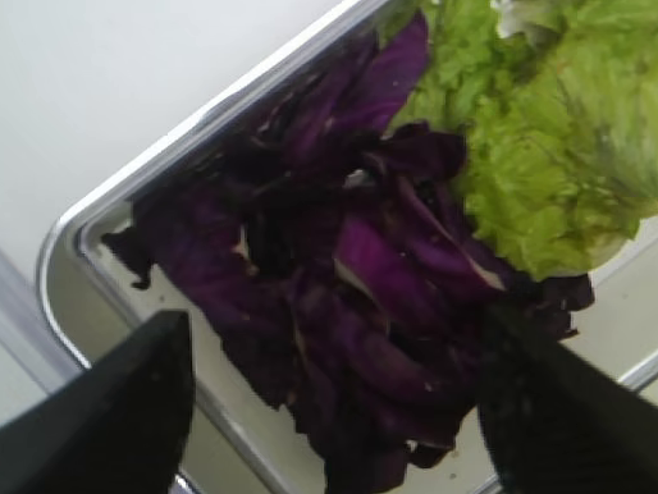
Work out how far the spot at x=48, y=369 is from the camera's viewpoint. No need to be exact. 22 cm
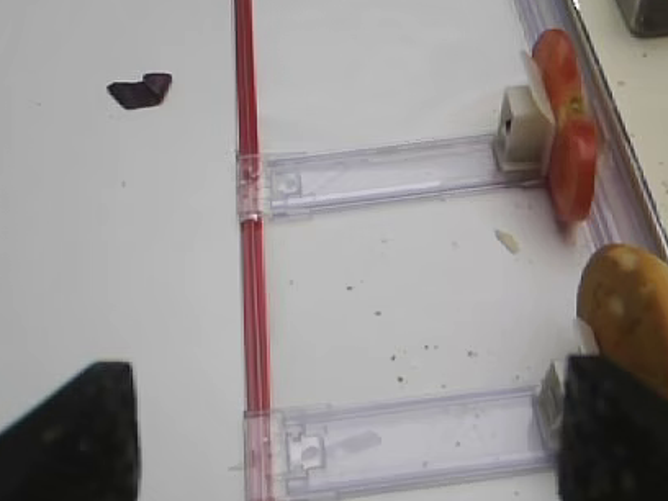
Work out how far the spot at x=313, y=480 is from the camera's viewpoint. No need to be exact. 33 cm
